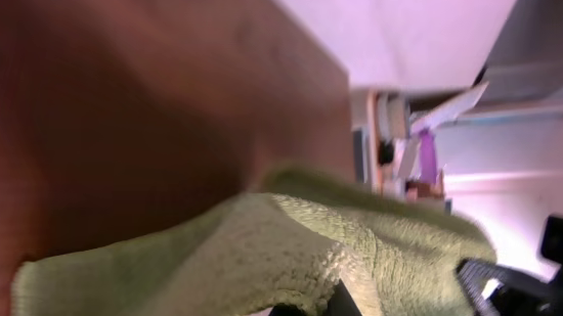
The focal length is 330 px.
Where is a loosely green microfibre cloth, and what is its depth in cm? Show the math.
Pixel: (129, 298)
Endpoints: (38, 261), (459, 261)
Apparent span = 459 − 38 = 421 px
Actual span ≈ 26.7 cm
Distance = focal length × actual span ÷ apparent span = 330 × 26.7 ÷ 421 = 20.9 cm
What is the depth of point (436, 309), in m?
0.235
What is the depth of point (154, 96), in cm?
25.0
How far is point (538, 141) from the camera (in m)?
2.724
